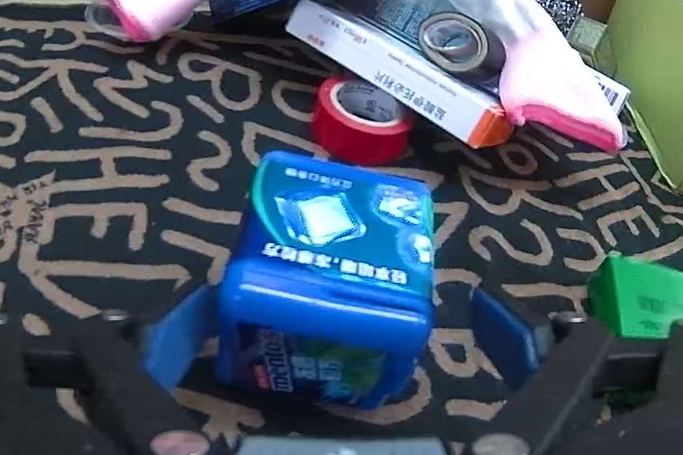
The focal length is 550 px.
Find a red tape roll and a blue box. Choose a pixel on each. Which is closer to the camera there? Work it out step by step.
Red tape roll: pixel (360, 122), depth ~ 23.9 cm
Blue box: pixel (323, 304), depth ~ 11.6 cm
Depths: 11.6 < 23.9
Closer to the camera: blue box
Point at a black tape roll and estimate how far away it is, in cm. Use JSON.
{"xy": [450, 39], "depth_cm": 26.4}
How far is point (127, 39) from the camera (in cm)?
27.9
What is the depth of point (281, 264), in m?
0.120
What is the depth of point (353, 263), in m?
0.124
